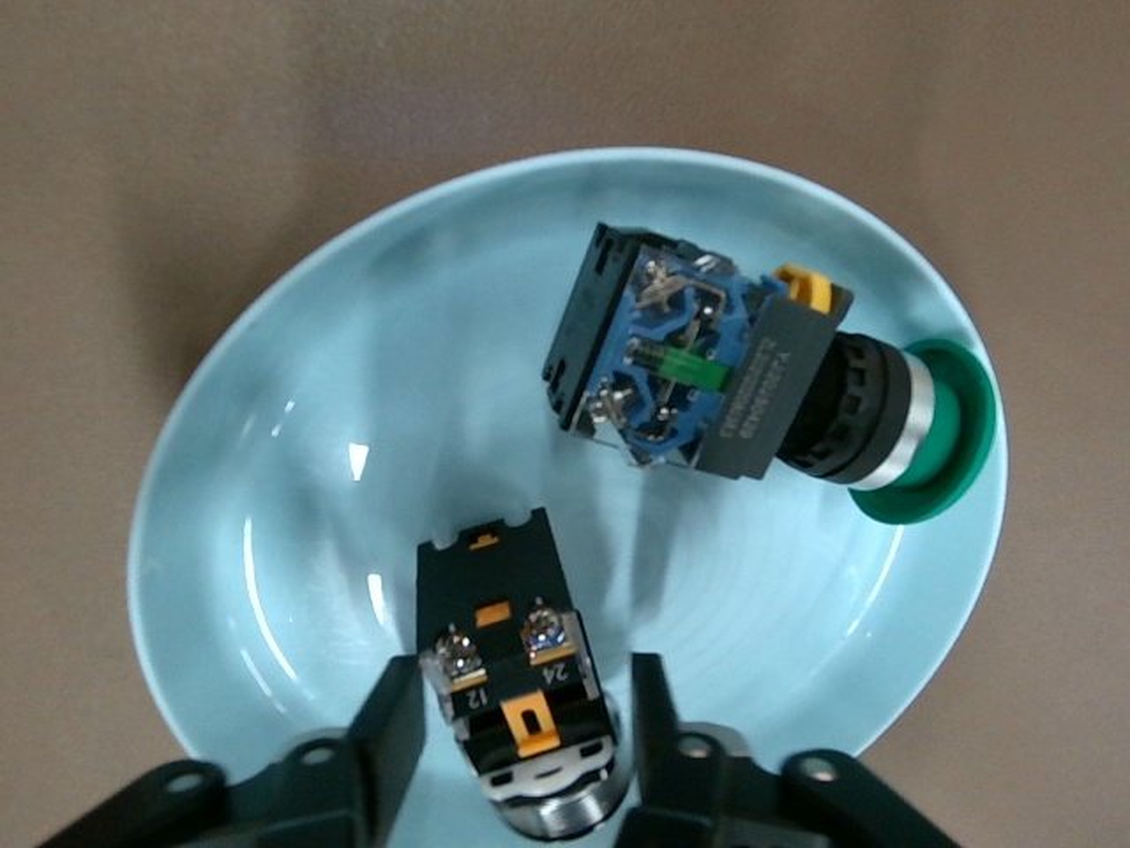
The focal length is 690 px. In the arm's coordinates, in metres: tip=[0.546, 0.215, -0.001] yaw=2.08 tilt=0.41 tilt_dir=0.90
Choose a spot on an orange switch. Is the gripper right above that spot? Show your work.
Orange switch: pixel (535, 728)
Spot straight below the gripper: (527, 690)
Offset right in the picture ≈ -0.001 m
Offset up in the picture ≈ 0.022 m (measured parallel to the ground, though from here the point appears below the landing spot)
Picture right, in the arm's axes = (cos(yaw), sin(yaw)) = (cos(2.08), sin(2.08)) = (-0.487, 0.873)
Picture up, in the arm's axes = (-sin(yaw), cos(yaw)) = (-0.873, -0.487)
Move = offset right * picture right + offset up * picture up = -0.001 * (-0.487, 0.873) + 0.022 * (-0.873, -0.487) = (-0.019, -0.012) m
New position = tip + move = (0.546, 0.215) + (-0.019, -0.012) = (0.527, 0.203) m
Distance to move = sqrt((-0.019)^2 + (-0.012)^2) = 0.022 m
Lined up (within 0.02 m)? 0.022 >= 0.02, so no
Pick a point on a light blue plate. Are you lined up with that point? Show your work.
Light blue plate: pixel (267, 530)
Spot straight below the gripper: (527, 690)
Offset right in the picture ≈ -0.052 m
Offset up in the picture ≈ 0.047 m
Picture right, in the arm's axes = (cos(yaw), sin(yaw)) = (cos(2.08), sin(2.08)) = (-0.487, 0.873)
Picture up, in the arm's axes = (-sin(yaw), cos(yaw)) = (-0.873, -0.487)
Move = offset right * picture right + offset up * picture up = -0.052 * (-0.487, 0.873) + 0.047 * (-0.873, -0.487) = (-0.016, -0.068) m
New position = tip + move = (0.546, 0.215) + (-0.016, -0.068) = (0.530, 0.147) m
Distance to move = sqrt((-0.016)^2 + (-0.068)^2) = 0.070 m
Lined up (within 0.02 m)? 0.070 >= 0.02, so no
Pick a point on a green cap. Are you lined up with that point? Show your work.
Green cap: pixel (959, 435)
Spot straight below the gripper: (527, 690)
Offset right in the picture ≈ 0.082 m
Offset up in the picture ≈ 0.070 m
Picture right, in the arm's axes = (cos(yaw), sin(yaw)) = (cos(2.08), sin(2.08)) = (-0.487, 0.873)
Picture up, in the arm's axes = (-sin(yaw), cos(yaw)) = (-0.873, -0.487)
Move = offset right * picture right + offset up * picture up = 0.082 * (-0.487, 0.873) + 0.070 * (-0.873, -0.487) = (-0.101, 0.037) m
New position = tip + move = (0.546, 0.215) + (-0.101, 0.037) = (0.445, 0.252) m
Distance to move = sqrt((-0.101)^2 + 0.037^2) = 0.108 m
Lined up (within 0.02 m)? 0.108 >= 0.02, so no
